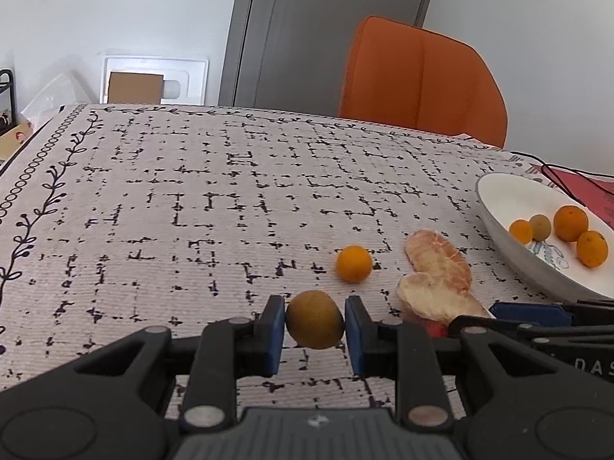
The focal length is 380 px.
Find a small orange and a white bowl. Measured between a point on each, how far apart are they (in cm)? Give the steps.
Small orange: at (353, 264), depth ≈ 23.9 cm
White bowl: at (555, 278), depth ≈ 24.4 cm
Offset in the image plane ≈ 15.8 cm
Depth offset = 24.4 − 23.9 = 0.5 cm
Total distance = √(offset in the image plane² + depth offset²) = √(15.8² + 0.5²) = 15.8 cm
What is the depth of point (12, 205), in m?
0.219
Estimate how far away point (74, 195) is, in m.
0.252
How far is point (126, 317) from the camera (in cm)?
17.7
